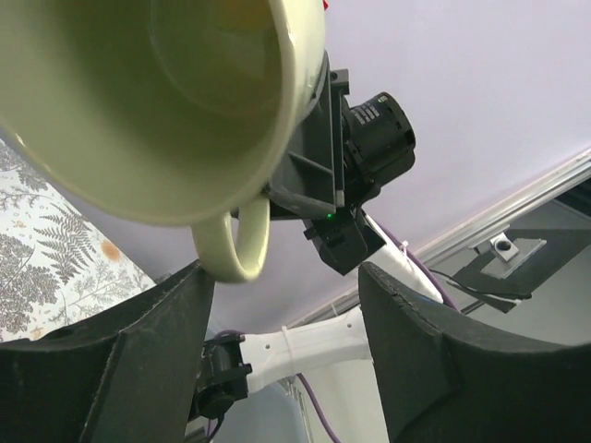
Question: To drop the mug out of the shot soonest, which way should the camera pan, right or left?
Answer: Right

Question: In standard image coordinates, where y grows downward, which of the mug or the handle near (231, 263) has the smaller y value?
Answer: The mug

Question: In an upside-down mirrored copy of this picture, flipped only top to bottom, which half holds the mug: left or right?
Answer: Left

